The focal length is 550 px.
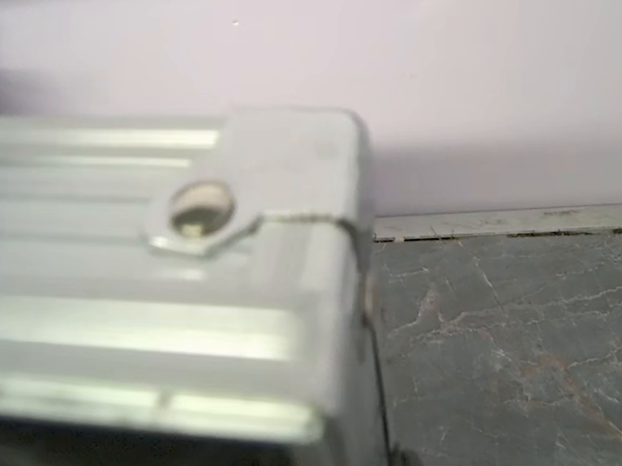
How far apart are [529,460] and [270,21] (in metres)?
0.26

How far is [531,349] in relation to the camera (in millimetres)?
306

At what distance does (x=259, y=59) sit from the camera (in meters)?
0.34

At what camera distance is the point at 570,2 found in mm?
304

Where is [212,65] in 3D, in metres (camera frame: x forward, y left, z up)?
(0.341, 0.062, 0.101)

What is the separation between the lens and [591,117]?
0.35 metres

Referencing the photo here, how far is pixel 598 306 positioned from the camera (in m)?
0.32

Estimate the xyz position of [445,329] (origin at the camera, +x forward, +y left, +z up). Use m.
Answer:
(0.323, -0.079, -0.051)

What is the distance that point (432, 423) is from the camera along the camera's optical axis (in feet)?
0.94

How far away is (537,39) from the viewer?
1.043 ft

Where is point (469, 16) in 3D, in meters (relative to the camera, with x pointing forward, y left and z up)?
(0.312, -0.094, 0.120)

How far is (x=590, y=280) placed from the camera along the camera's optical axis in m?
0.33

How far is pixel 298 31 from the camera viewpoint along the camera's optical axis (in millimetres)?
323
